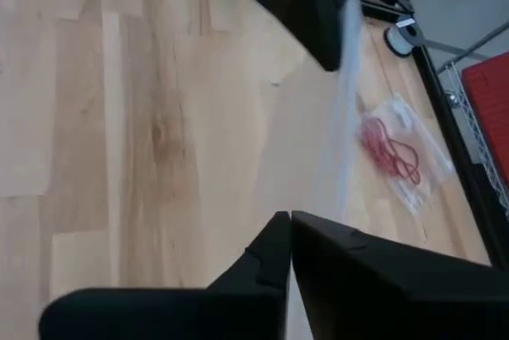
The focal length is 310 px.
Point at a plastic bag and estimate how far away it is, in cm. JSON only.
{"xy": [411, 159], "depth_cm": 48.1}
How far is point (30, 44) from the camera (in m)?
0.30
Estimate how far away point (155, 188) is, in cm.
30.5
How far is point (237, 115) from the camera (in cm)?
37.6
